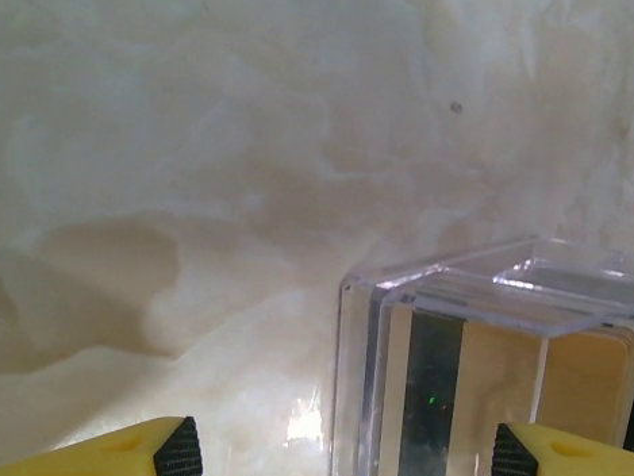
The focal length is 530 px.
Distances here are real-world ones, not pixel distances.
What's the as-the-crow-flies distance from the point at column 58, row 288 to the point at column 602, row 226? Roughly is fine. Roughly 0.22 metres
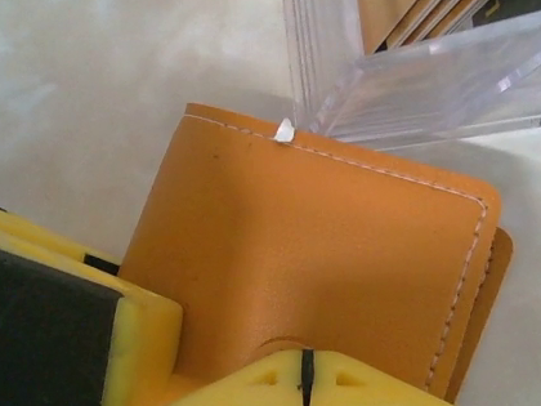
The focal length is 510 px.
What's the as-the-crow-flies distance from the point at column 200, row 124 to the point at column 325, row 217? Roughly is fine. Roughly 0.03 metres
